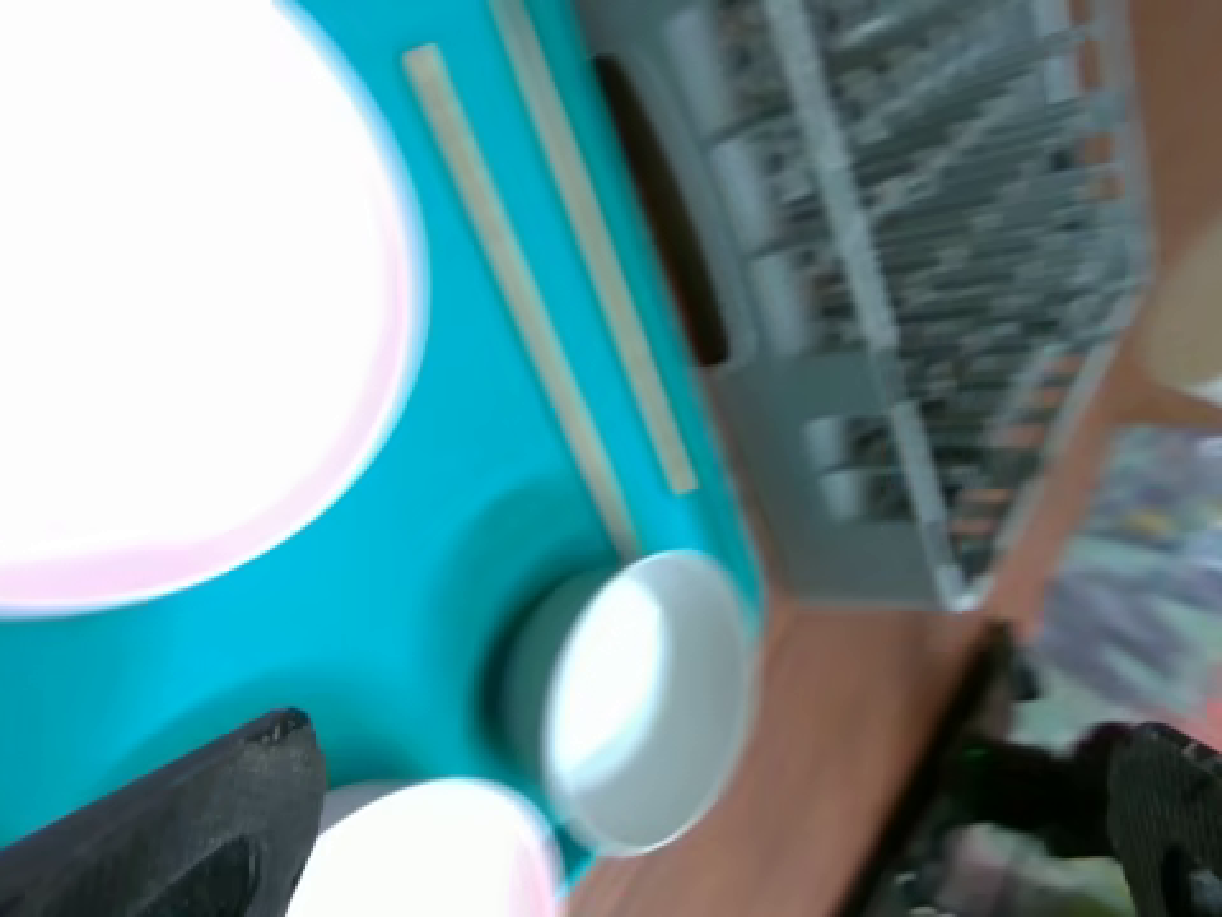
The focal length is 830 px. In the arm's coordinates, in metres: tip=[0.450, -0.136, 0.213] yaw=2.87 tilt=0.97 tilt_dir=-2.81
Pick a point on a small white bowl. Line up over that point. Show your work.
Small white bowl: pixel (630, 658)
Where the gripper would land: (151, 592)
Offset right in the image ≈ 0.195 m
Offset up in the image ≈ -0.049 m
Image right, in the arm's axes = (cos(yaw), sin(yaw)) = (cos(2.87), sin(2.87)) = (-0.963, 0.268)
Image up, in the arm's axes = (-sin(yaw), cos(yaw)) = (-0.268, -0.963)
Move = offset right × image right + offset up × image up = 0.195 × (-0.963, 0.268) + (-0.049) × (-0.268, -0.963) = (-0.175, 0.099) m
Goal = tip + move = (0.450, -0.136) + (-0.175, 0.099) = (0.275, -0.037) m
Length of the move = √((-0.175)² + 0.099²) = 0.201 m
Lined up already (within 0.02 m)? 0.201 ≥ 0.02, so no
